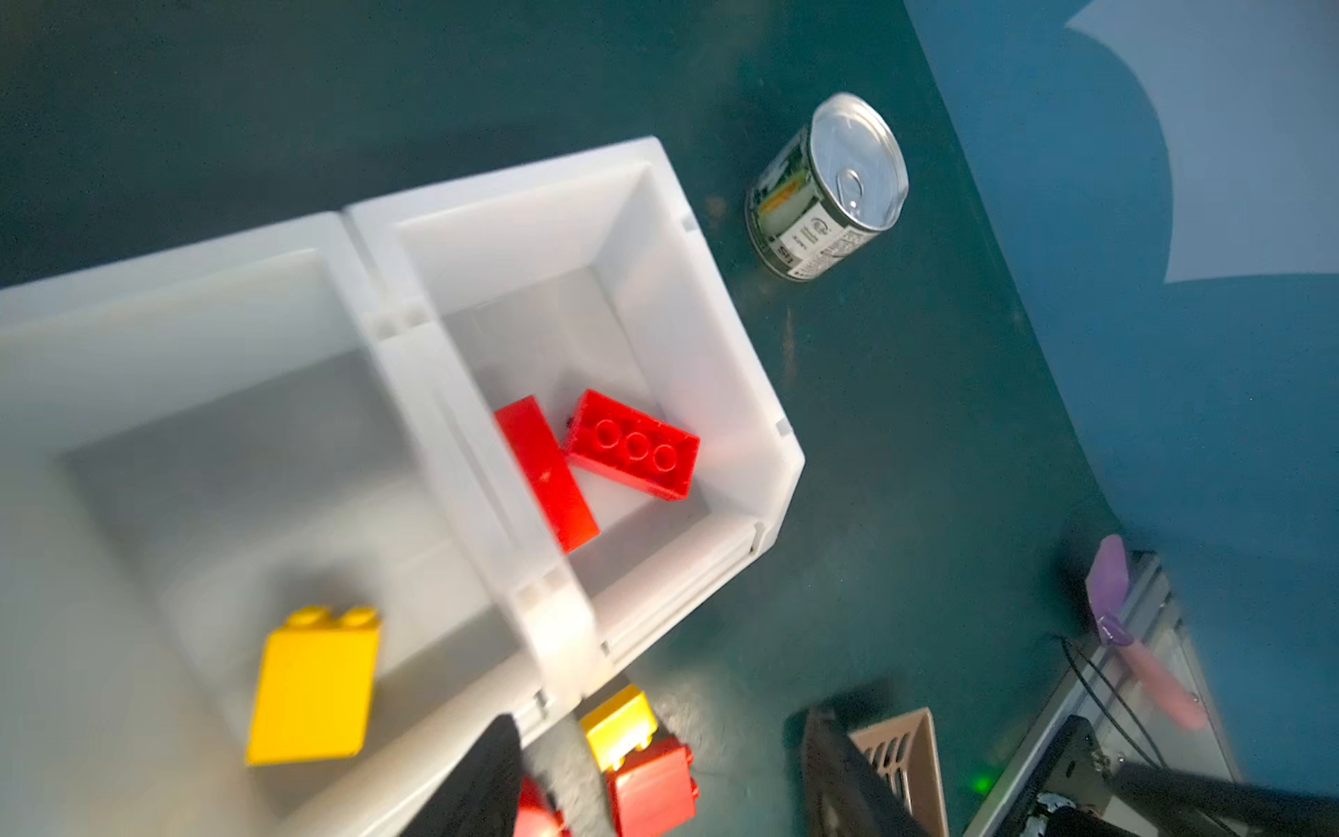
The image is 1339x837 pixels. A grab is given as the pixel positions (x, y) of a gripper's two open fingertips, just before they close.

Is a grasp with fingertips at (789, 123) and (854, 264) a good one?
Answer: Yes

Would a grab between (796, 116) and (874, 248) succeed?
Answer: Yes

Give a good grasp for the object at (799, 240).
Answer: [[780, 129], [860, 262]]

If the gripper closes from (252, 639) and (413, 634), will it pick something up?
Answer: Yes

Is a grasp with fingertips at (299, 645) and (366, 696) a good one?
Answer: No

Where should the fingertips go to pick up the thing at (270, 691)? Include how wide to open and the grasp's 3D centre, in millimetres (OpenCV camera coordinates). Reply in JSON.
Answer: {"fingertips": [[266, 624], [396, 715]], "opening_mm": 58, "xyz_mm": [-126, 80, 179]}

